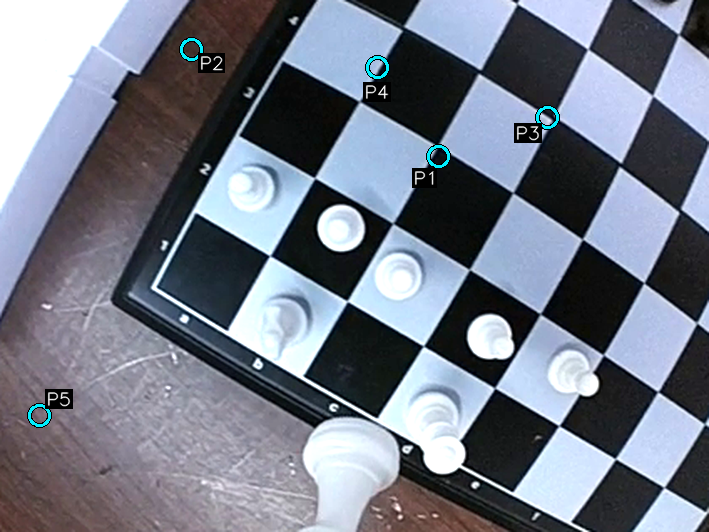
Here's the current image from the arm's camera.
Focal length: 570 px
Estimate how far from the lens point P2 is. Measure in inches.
8 inches
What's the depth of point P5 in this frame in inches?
9 inches
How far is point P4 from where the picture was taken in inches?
8 inches
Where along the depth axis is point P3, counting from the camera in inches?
8 inches
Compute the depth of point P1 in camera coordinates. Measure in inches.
8 inches
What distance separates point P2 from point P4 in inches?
3 inches
